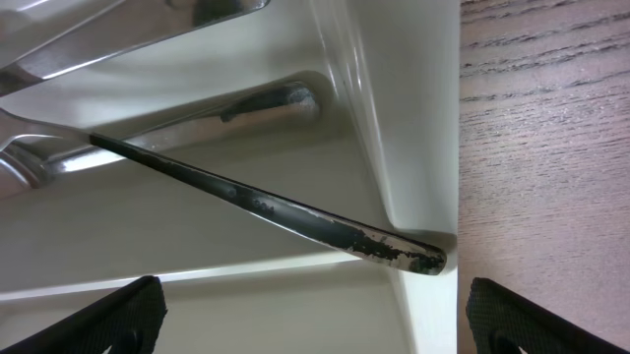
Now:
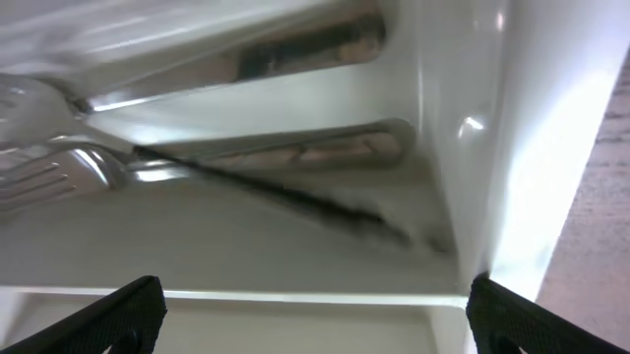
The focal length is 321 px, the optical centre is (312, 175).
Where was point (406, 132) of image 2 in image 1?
[319, 84]
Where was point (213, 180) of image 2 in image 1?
[145, 161]
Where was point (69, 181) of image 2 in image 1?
out of view
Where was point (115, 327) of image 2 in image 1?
on the gripper
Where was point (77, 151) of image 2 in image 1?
out of view
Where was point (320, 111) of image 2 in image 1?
[231, 73]
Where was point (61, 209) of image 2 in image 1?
out of view
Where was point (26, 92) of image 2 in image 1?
out of view
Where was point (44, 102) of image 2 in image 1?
out of view
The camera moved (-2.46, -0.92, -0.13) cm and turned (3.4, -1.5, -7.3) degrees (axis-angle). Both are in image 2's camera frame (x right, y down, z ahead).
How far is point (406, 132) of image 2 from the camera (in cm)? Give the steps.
Match in image 1: (319, 84)
Lens distortion: small
Corrected for the turn = (319, 84) rotated by (-3.4, 1.5, 7.3) degrees = (337, 106)
Disparity in x = 337 − 406 = -69 px
Pixels from centre = 337 − 312 = 25 px
Depth = (focal length × move right − pixels from centre × move ahead) ÷ disparity = (321 × (-2.46) − 25 × (-0.13)) ÷ (-69) = (-789.66 − (-3.25)) ÷ (-69) = -786.41 ÷ (-69) = 11.4 cm
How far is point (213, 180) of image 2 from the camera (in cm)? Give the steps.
Match in image 1: (145, 161)
Lens distortion: small
Corrected for the turn = (145, 161) rotated by (-3.4, 1.5, 7.3) degrees = (158, 160)
Disparity in x = 158 − 213 = -55 px
Pixels from centre = 158 − 312 = -154 px
Depth = (focal length × move right − pixels from centre × move ahead) ÷ disparity = (321 × (-2.46) − (-154) × (-0.13)) ÷ (-55) = (-789.66 − 20.02) ÷ (-55) = -809.68 ÷ (-55) = 14.7 cm
